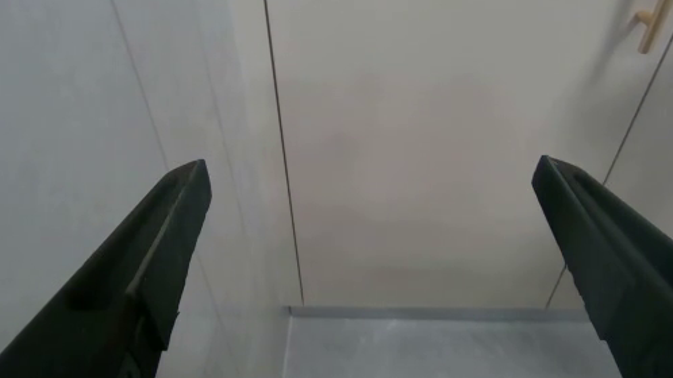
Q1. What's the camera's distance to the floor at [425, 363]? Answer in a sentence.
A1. The floor at [425, 363] sits about 0.734 metres away.

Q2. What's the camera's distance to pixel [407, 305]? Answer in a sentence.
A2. Pixel [407, 305] sits about 0.761 metres away.

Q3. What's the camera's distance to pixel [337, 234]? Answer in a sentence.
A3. Pixel [337, 234] sits about 0.653 metres away.

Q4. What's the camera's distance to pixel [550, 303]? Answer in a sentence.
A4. Pixel [550, 303] sits about 0.720 metres away.

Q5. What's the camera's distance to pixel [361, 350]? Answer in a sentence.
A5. Pixel [361, 350] sits about 0.749 metres away.

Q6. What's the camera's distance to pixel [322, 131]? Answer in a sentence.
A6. Pixel [322, 131] sits about 0.541 metres away.

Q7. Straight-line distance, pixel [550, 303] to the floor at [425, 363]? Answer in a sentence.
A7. My estimate is 0.231 metres.

